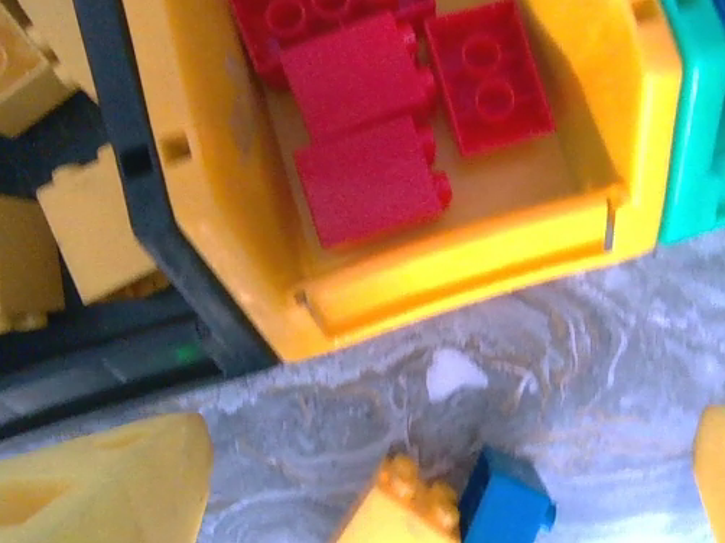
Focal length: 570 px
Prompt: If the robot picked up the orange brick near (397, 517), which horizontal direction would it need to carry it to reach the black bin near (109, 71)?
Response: left

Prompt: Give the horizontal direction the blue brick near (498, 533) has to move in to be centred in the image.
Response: left

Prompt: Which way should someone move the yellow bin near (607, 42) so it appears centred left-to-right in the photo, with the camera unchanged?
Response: left

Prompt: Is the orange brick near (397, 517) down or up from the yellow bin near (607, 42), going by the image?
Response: down

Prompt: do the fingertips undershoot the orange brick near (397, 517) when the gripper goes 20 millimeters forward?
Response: Yes.

